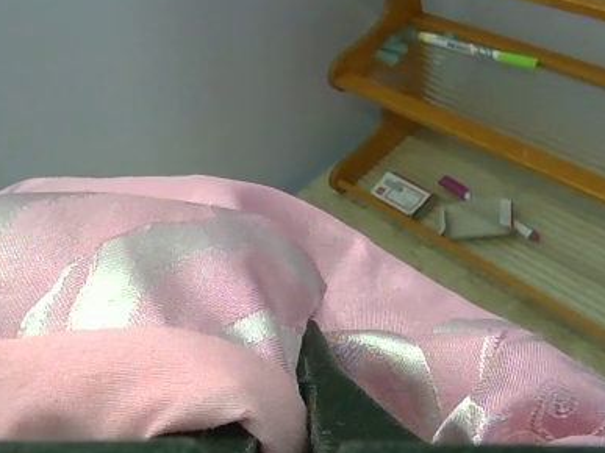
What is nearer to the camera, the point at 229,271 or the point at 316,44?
the point at 229,271

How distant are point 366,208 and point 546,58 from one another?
266 mm

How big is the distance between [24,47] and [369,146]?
1.386 feet

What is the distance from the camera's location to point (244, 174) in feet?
2.641

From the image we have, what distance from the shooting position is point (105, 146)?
0.666 m

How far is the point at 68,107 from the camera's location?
619mm

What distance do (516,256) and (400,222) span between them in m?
0.136

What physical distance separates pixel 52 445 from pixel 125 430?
4.4 cm

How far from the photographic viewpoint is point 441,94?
68.2cm

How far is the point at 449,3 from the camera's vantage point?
2.347 ft

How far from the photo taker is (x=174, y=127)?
0.707m

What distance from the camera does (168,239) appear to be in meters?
0.107

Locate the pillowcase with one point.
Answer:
[97,292]

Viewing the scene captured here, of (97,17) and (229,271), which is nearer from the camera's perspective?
(229,271)

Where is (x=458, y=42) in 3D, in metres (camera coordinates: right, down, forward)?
(0.170, -0.200, 0.685)

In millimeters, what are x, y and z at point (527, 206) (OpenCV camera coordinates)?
(260, -22, 714)

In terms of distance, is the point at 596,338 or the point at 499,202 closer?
the point at 596,338

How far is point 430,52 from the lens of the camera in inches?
28.27
